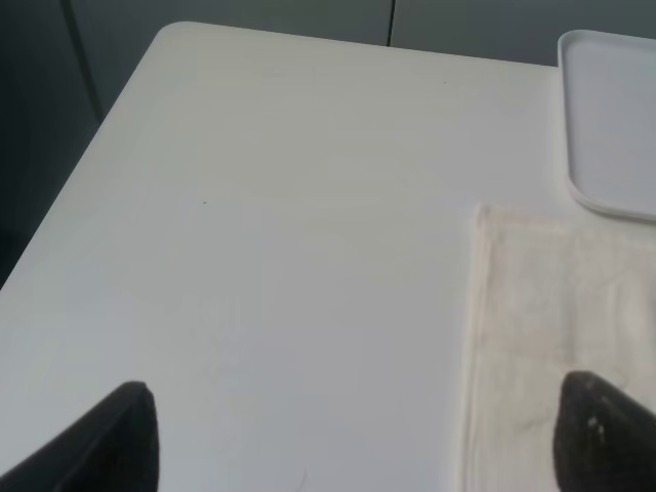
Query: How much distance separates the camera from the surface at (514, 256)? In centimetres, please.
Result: 47.4 cm
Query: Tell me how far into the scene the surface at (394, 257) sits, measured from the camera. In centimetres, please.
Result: 46.7 cm
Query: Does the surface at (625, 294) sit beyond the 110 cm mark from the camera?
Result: No
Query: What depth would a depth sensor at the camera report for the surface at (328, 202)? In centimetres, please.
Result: 50.0 cm
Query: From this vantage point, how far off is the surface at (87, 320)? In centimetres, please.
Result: 41.9 cm
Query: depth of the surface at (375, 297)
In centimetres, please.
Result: 44.2 cm
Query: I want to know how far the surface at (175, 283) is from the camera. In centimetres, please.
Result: 44.2 cm
